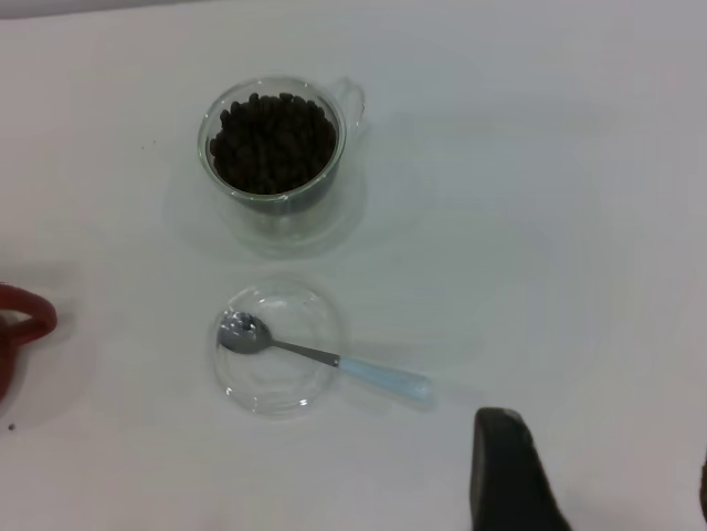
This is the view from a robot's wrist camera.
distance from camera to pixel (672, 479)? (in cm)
~37.6 cm
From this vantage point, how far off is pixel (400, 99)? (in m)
~0.496 m
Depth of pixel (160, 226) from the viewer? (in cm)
~47.3 cm
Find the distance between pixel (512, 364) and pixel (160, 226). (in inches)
~10.0 in
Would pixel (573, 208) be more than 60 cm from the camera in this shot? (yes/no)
no
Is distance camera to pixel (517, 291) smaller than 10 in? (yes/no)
no
